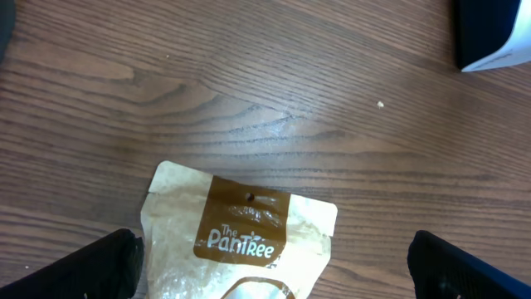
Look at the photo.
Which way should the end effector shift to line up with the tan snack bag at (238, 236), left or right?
Left.

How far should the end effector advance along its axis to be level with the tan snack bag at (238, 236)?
Around 3.4 in.

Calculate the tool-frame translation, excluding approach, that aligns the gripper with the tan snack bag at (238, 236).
0.8 in left, then 3.1 in down.

